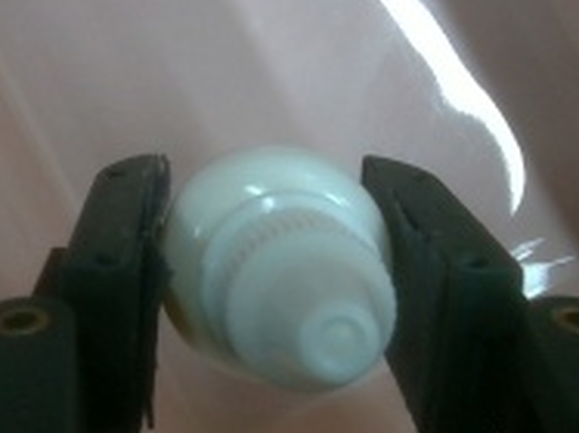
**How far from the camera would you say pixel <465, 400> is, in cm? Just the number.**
7.9

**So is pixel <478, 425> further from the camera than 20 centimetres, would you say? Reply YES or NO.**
NO

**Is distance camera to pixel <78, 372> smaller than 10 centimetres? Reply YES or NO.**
YES

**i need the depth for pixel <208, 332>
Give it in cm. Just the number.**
8.0

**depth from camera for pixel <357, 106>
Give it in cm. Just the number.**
19.2

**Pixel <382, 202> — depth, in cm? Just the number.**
9.4

